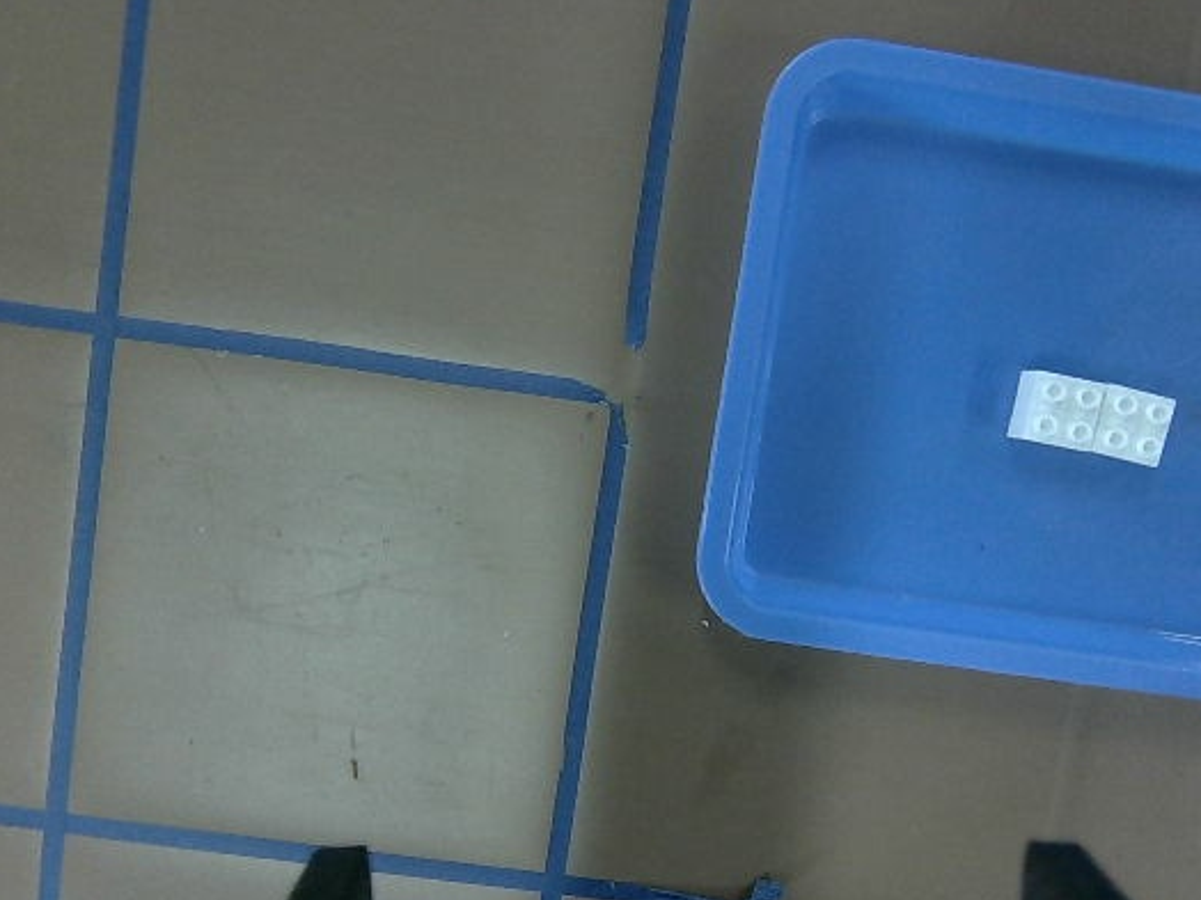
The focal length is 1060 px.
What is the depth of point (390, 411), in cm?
50.2
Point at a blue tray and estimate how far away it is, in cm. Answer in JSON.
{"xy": [968, 223], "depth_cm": 49.7}
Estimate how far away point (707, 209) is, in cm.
49.6
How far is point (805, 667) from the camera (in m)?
0.516
